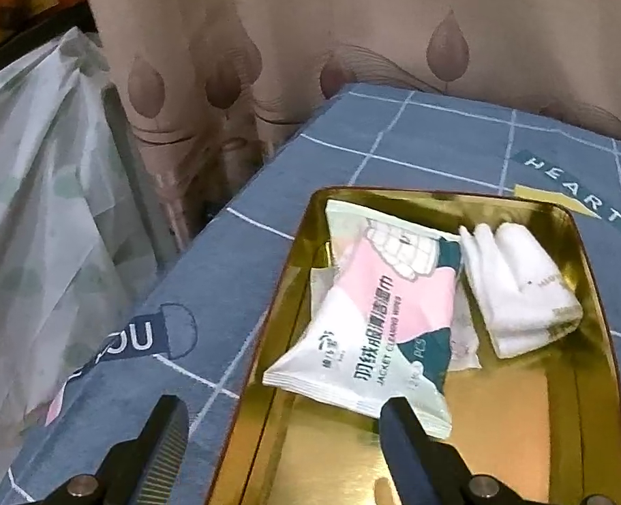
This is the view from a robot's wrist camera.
- Which sits closer to the camera, pixel 435,27 or the wipes packet @ 372,339, in this frame?
- The wipes packet @ 372,339.
- Which sits closer to the camera, the gold tray @ 600,366 or the white cloth @ 519,288, in this frame?
- The gold tray.
- Which sits closer to the camera, pixel 328,368 or pixel 336,83, in this frame?
- Pixel 328,368.
- Which sits closer to the camera, pixel 223,460 or pixel 612,235, in this frame?
- Pixel 223,460.
- what is distance of pixel 111,129 to the camera
- 0.582 m.
- Let me know the depth of pixel 76,4.
- 0.521 m.
- So how far is the wipes packet @ 372,339 from pixel 111,129?
- 0.566 m.
